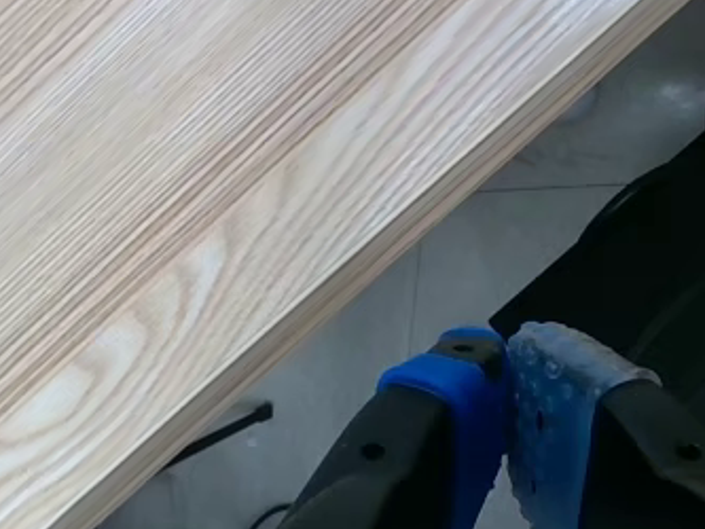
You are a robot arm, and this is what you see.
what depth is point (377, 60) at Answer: 23.1 cm.
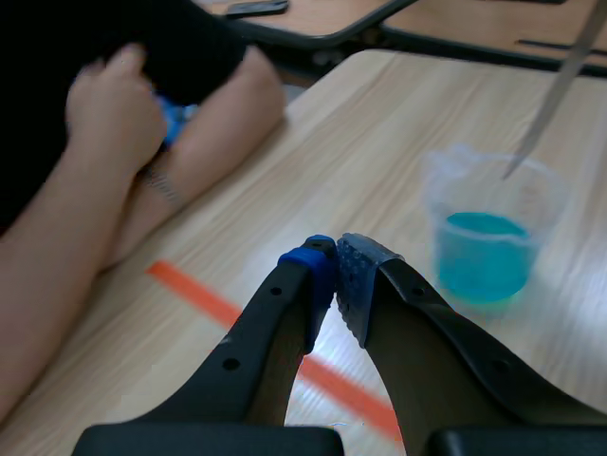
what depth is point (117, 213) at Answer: 35.5 cm.
